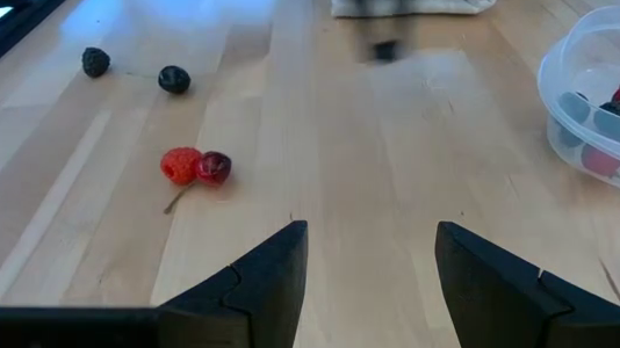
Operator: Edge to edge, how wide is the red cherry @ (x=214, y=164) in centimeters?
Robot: around 2.0 centimeters
